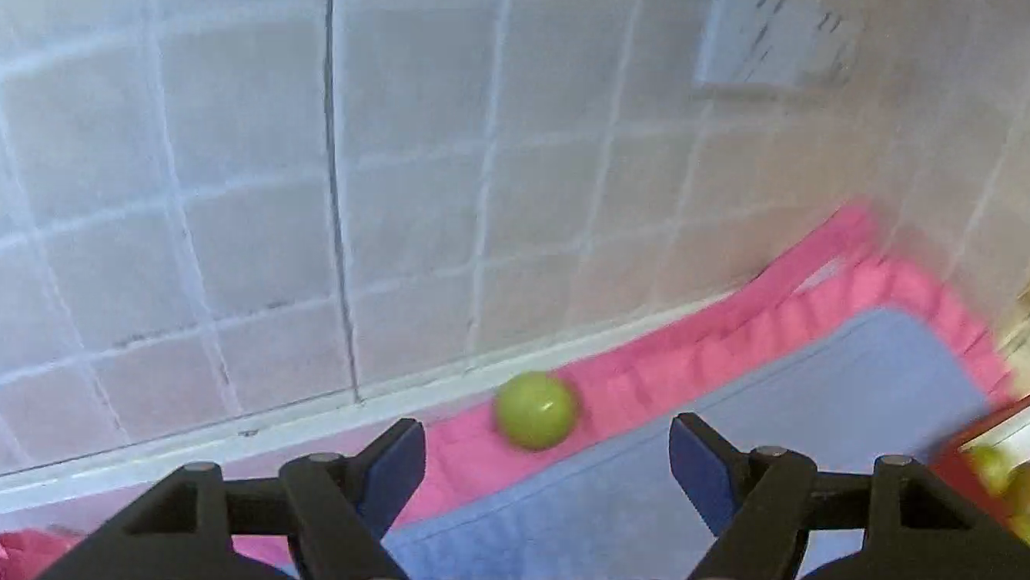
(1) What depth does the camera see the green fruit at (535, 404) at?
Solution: That's 357mm.
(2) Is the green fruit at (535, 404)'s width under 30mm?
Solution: no
